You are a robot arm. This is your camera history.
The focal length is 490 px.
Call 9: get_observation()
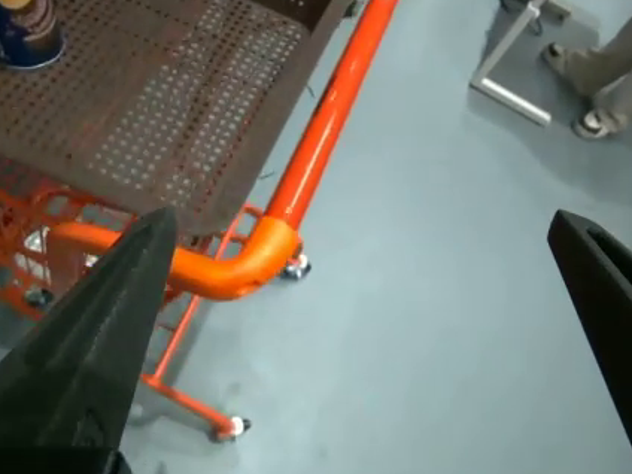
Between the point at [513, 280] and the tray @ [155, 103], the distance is 1.4 metres.
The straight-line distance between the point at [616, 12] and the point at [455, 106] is 1.4 metres.
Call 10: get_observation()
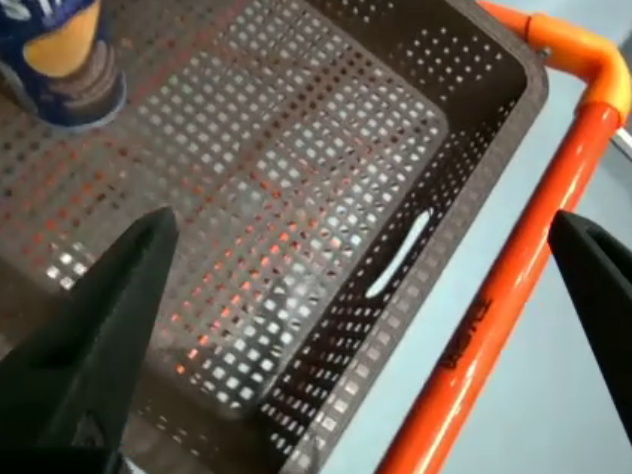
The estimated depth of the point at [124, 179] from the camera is 0.3 metres.
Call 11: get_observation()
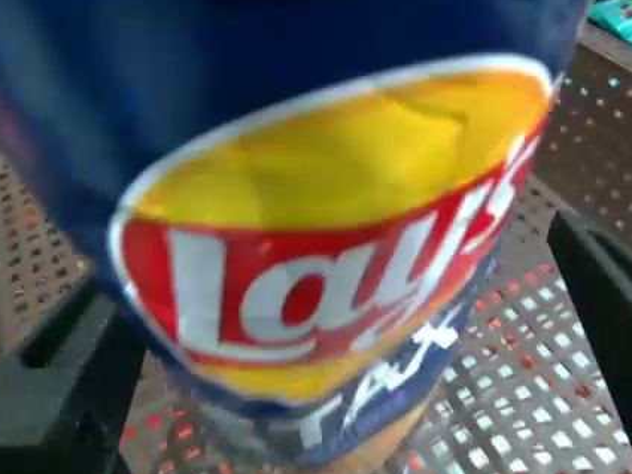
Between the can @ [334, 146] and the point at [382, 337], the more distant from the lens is the point at [382, 337].
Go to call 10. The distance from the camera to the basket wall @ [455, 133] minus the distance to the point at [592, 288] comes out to 0.3 metres.
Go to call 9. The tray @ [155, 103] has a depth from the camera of 0.5 metres.
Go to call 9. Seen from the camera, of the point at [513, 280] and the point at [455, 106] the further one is the point at [455, 106].
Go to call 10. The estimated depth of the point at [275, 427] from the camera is 0.3 metres.
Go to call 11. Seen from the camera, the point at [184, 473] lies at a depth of 0.2 metres.
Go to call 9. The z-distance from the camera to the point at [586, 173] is 1.9 metres.
